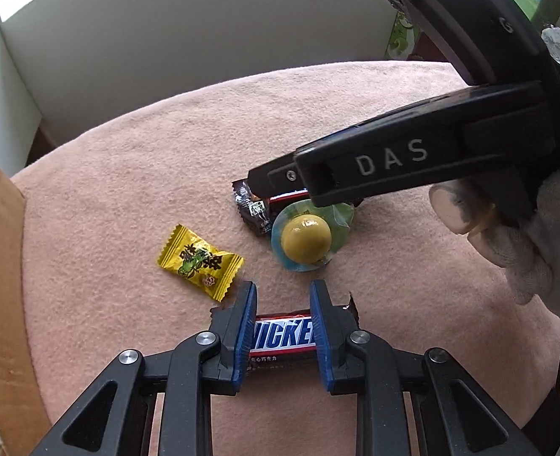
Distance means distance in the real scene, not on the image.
Pixel (348, 143) lies at a distance from pixel (228, 124) of about sixteen centimetres.
The distance separating pixel (229, 6) and pixel (349, 96) is roughly forty-nine centimetres.
The range from the camera to pixel (136, 322) is thirteen centimetres.
The picture puts pixel (229, 6) at a depth of forty-four centimetres.
The range from the camera to pixel (266, 287) is fourteen centimetres.
Taking depth into account, pixel (136, 322) and pixel (266, 287) are eight centimetres apart.
Pixel (277, 439) appears at a camera distance of ten centimetres.
Given pixel (348, 143) and pixel (228, 124), the farther one from the lens is pixel (228, 124).
